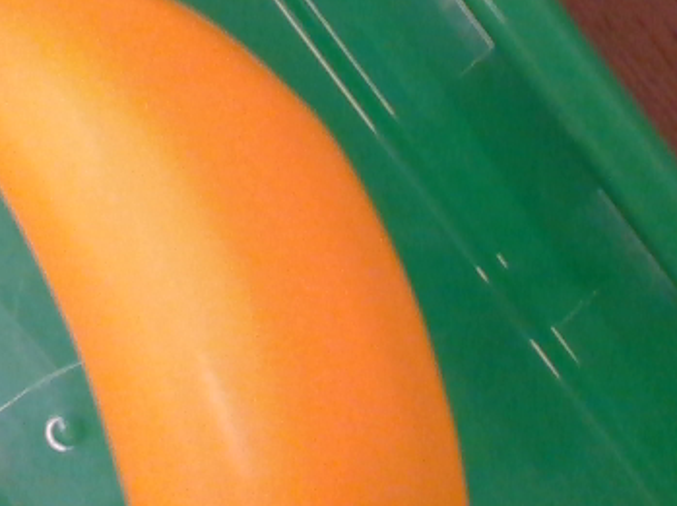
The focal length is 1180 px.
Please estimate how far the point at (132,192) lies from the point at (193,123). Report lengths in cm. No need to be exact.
1
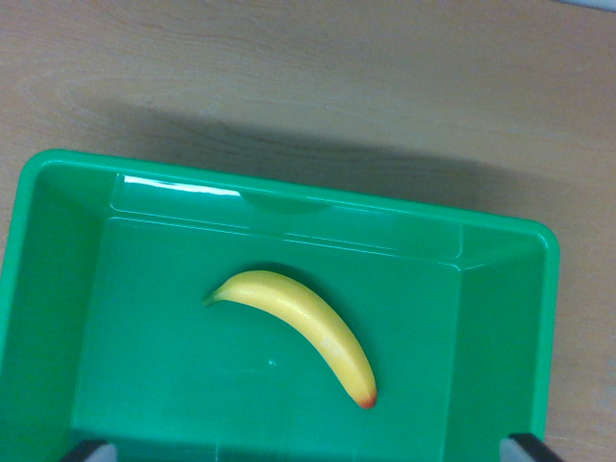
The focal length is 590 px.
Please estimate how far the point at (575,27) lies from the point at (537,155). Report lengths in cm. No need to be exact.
14
